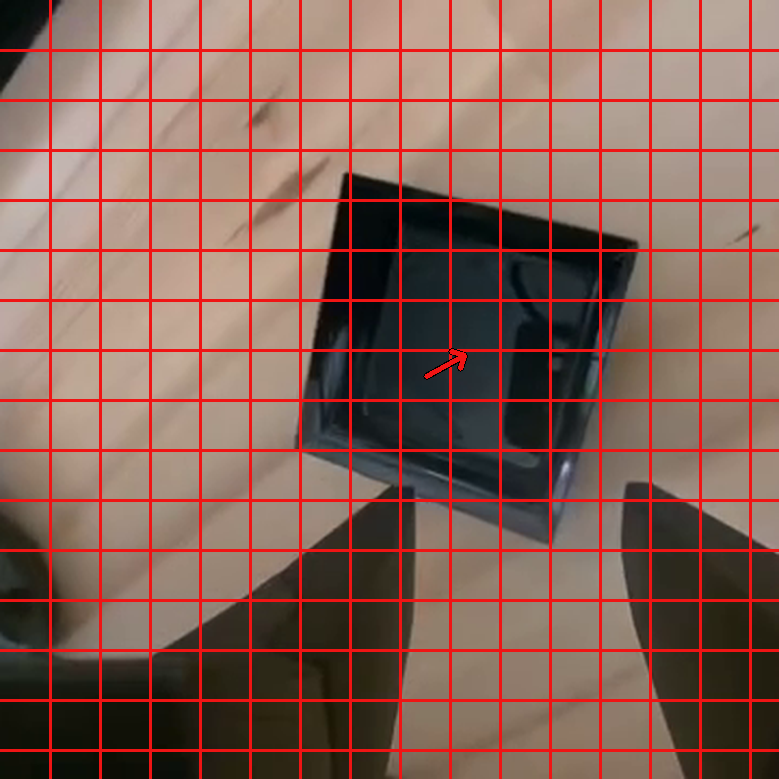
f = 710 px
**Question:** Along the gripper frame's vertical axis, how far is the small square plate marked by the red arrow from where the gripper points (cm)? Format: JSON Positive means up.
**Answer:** {"up_cm": 1.0}

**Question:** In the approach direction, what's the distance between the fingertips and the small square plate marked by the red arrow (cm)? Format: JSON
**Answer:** {"result_cm": 5.0}

